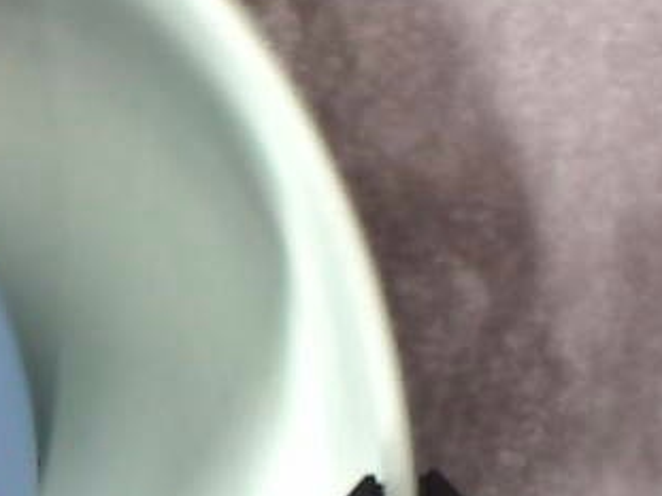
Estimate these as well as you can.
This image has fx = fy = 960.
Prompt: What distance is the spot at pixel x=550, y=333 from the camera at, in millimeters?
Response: About 135 mm from the camera.

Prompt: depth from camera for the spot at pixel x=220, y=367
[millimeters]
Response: The depth is 148 mm.

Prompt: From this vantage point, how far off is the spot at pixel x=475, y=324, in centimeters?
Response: I'd estimate 14.0 cm.

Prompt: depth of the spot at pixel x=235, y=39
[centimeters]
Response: It's about 14.1 cm away.

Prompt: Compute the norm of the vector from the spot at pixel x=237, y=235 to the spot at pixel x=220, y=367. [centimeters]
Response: I get 2.0 cm.

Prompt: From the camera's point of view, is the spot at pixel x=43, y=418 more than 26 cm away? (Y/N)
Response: N

